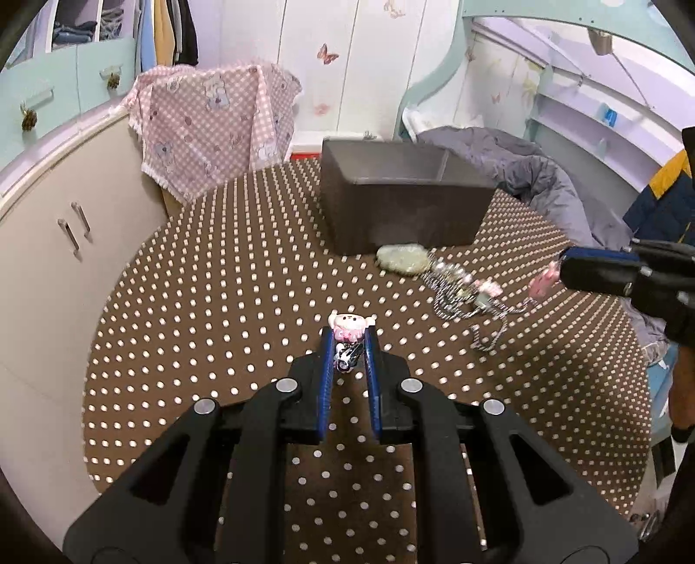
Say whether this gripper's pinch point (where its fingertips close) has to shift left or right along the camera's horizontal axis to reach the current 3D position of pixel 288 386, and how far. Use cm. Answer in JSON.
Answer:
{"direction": "left", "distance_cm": 1.9}

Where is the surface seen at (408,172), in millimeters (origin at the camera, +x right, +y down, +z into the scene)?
(64, -103, 271)

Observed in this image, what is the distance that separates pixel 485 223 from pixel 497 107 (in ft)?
6.11

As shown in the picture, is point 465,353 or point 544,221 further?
point 544,221

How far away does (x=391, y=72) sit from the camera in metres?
1.28

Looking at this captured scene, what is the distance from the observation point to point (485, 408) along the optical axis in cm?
6.4

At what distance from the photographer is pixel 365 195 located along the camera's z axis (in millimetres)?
177

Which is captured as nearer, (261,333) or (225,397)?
(225,397)

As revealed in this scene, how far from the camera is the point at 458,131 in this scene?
4.329 feet

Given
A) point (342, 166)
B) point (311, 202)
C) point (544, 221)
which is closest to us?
point (342, 166)

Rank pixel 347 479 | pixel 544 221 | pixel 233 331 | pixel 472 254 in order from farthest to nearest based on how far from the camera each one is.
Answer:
1. pixel 544 221
2. pixel 472 254
3. pixel 233 331
4. pixel 347 479

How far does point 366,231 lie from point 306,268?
0.173 feet

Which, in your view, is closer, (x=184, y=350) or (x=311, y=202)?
(x=184, y=350)

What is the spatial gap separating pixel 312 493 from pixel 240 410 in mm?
68

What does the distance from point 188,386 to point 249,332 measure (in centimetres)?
5.2

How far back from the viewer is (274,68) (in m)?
0.87

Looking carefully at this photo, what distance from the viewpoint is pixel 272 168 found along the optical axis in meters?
0.32

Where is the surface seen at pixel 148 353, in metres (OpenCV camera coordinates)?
(-0.127, 0.055, 0.128)

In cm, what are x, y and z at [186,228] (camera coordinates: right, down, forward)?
(-15.1, -3.6, 21.6)

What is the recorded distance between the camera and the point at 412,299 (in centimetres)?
18.9

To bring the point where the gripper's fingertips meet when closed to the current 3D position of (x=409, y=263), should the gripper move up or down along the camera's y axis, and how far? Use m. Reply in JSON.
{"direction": "up", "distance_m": 0.038}

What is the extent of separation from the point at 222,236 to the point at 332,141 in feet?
0.43

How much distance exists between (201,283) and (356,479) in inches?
6.37

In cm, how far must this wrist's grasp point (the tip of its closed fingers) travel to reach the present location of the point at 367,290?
6.4

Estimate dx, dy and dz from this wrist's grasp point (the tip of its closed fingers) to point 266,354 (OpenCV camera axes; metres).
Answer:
(-0.048, 0.016, 0.014)

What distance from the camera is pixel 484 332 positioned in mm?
174

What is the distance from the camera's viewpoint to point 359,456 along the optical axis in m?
0.11
